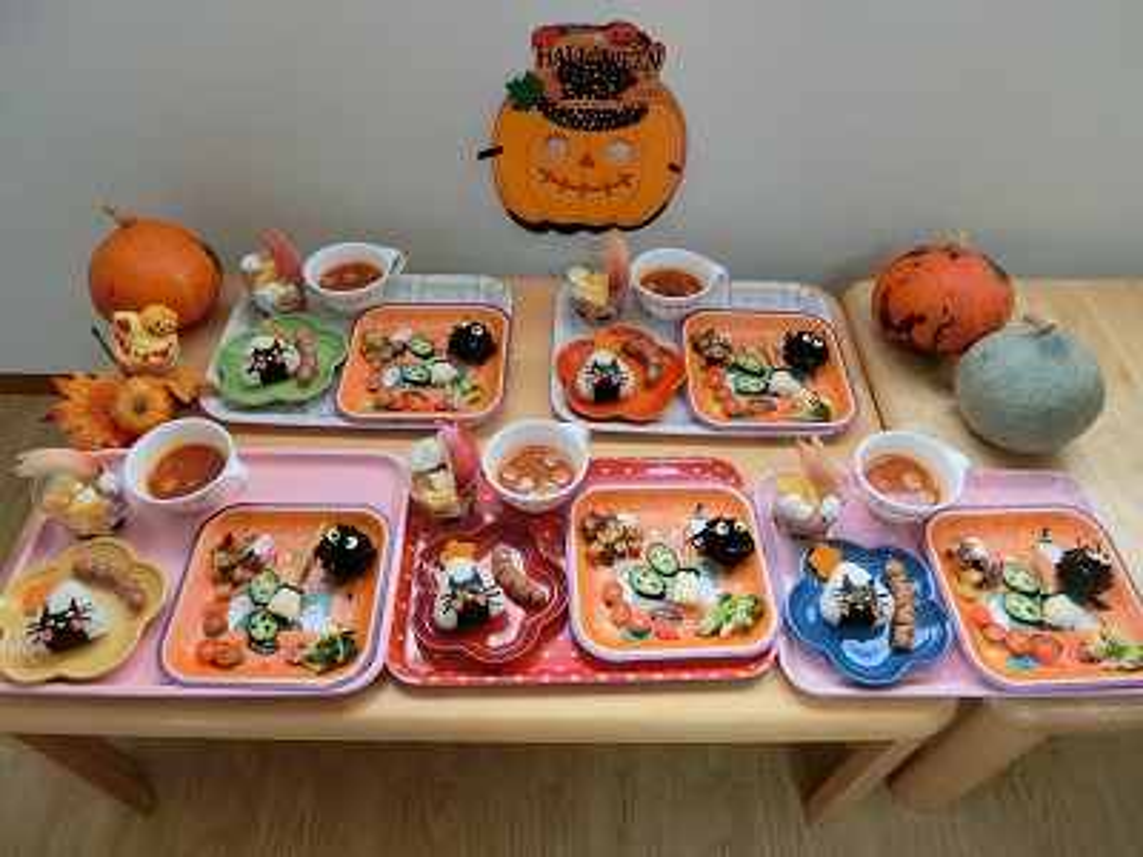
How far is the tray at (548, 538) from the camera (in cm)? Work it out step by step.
Opposite edges: (387, 651), (771, 643)
Real size ≈ 37.4 cm
Size in pixels = √((771 − 387)² + (651 − 643)²) = 384 px
Focal length ≈ 820 px
Depth = focal length × real size ÷ size in pixels = 820 × 37.4 ÷ 384 = 79.9 cm
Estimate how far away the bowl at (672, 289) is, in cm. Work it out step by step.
Opposite edges: (629, 277), (728, 277)
Real size ≈ 12.4 cm
Size in pixels = 728 − 629 = 99 px
Depth = focal length × real size ÷ size in pixels = 820 × 12.4 ÷ 99 = 102.7 cm
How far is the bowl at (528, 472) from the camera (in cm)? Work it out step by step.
Opposite edges: (481, 464), (588, 464)
Real size ≈ 11.5 cm
Size in pixels = 588 − 481 = 107 px
Depth = focal length × real size ÷ size in pixels = 820 × 11.5 ÷ 107 = 88.1 cm
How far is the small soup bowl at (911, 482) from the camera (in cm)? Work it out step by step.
Opposite edges: (854, 468), (969, 468)
Real size ≈ 11.8 cm
Size in pixels = 969 − 854 = 115 px
Depth = focal length × real size ÷ size in pixels = 820 × 11.8 ÷ 115 = 84.1 cm
